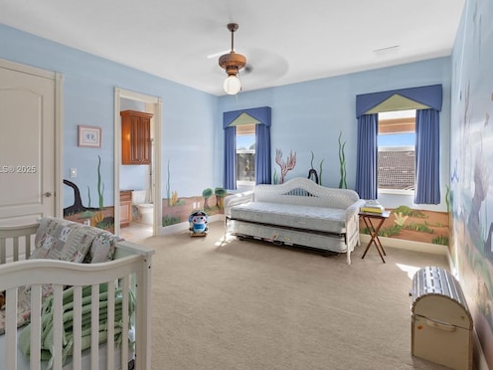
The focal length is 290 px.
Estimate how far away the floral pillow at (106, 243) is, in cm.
148.7
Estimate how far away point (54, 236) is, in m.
1.748
